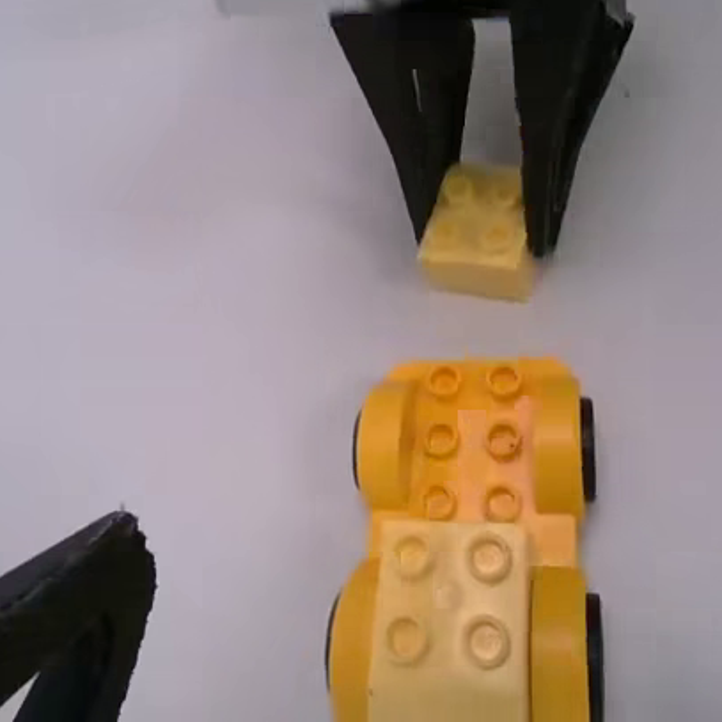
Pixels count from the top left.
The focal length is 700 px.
**how much do we translate the arm in the plane at right angles to the fingers to target the pale yellow block located at (451, 607)
A) 0.001 m right / 0.045 m down
B) 0.001 m right / 0.045 m up**
A)

**How far ahead of your fingertips is the pale yellow block located at (451, 607), counting only the way the gripper faces?
A) 0.120 m
B) 0.029 m
C) 0.244 m
D) 0.059 m**
B)

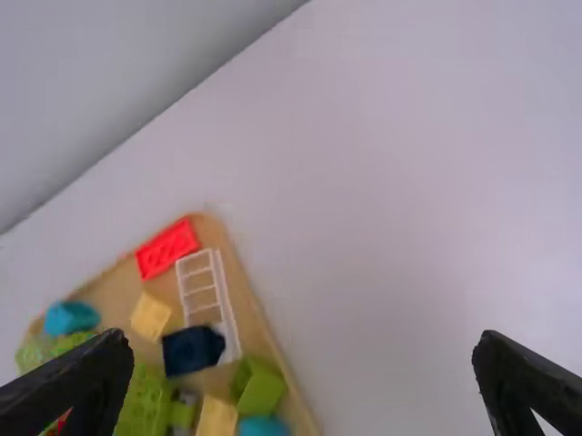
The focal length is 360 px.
**how much do we translate the arm in the plane at right angles to the fingers to target the green block located at (257, 385)
A) 0.031 m left / 0.155 m up
B) 0.031 m left / 0.155 m down
C) 0.031 m right / 0.155 m up
D) 0.031 m right / 0.155 m down**
B)

**How far ahead of your fingertips is the green block located at (257, 385), counting only the way the gripper faces?
A) 0.043 m
B) 0.070 m
C) 0.114 m**
C)

